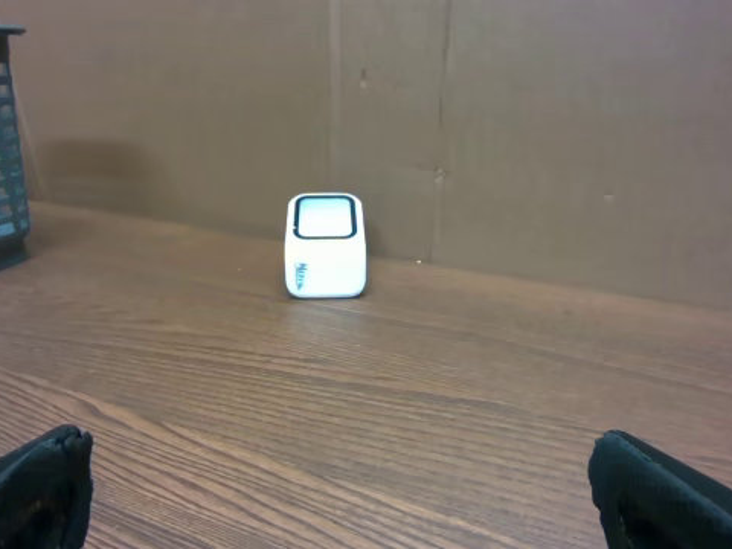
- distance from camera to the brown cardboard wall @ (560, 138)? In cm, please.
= 54
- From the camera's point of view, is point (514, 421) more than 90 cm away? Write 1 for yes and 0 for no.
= 0
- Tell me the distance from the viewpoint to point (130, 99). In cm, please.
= 75
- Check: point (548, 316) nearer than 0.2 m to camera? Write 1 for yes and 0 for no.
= 0
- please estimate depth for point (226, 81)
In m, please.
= 0.68
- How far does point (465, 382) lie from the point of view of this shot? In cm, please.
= 42
